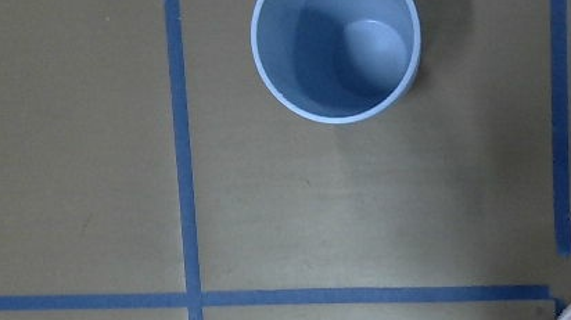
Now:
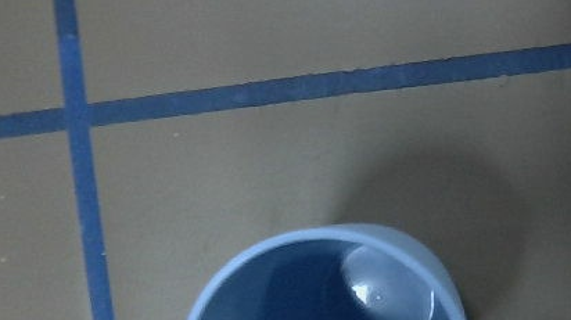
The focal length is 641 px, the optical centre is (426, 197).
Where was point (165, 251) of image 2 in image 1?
[221, 20]
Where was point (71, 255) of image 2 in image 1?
[155, 19]
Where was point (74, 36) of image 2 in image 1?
out of view
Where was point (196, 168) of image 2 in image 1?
out of view
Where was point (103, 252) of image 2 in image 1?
[177, 18]
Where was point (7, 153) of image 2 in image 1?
out of view
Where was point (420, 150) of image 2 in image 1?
out of view
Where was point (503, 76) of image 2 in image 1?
out of view
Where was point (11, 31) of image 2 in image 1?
out of view
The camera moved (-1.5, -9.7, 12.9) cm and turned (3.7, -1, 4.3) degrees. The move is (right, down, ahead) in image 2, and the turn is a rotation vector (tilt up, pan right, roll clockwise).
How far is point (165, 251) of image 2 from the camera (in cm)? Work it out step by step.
Same point in image 1: (221, 20)
Lens distortion: small
With the camera's turn undone = (221, 20) rotated by (-3.7, 1, -4.3) degrees = (225, 80)
Parallax in y = 80 - 251 = -171 px
Pixels from centre = 80 - 197 = -117 px
Depth = (focal length * move down - pixels from centre * move ahead) / parallax = (641 * (-9.7) - (-117) * 12.9) / (-171) = (-6217.7 - (-1509.3)) / (-171) = -4708.4 / (-171) = 27.5 cm
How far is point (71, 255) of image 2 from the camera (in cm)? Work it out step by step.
Same point in image 1: (155, 19)
Lens distortion: small
With the camera's turn undone = (155, 19) rotated by (-3.7, 1, -4.3) degrees = (161, 84)
Parallax in y = 84 - 255 = -171 px
Pixels from centre = 84 - 197 = -113 px
Depth = (focal length * move down - pixels from centre * move ahead) / parallax = (641 * (-9.7) - (-113) * 12.9) / (-171) = (-6217.7 - (-1457.7)) / (-171) = -4760 / (-171) = 27.8 cm
